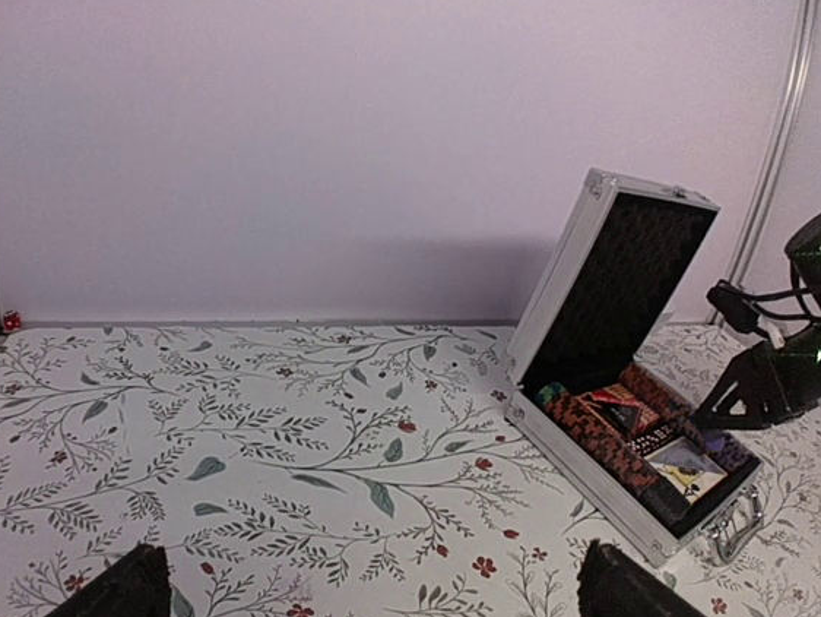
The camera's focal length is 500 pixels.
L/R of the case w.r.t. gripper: right
